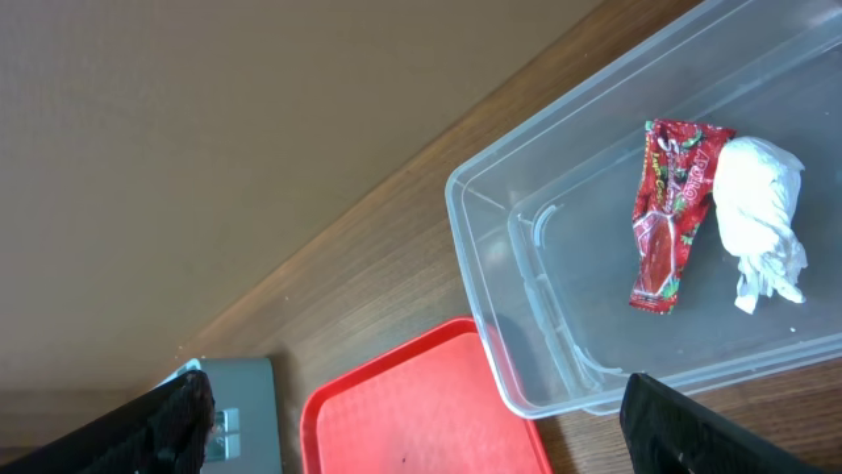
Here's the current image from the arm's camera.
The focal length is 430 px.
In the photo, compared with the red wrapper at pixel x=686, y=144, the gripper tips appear lower.
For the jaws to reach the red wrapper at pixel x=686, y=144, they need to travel 18.7 cm to the right, 0.6 cm up and 22.6 cm forward.
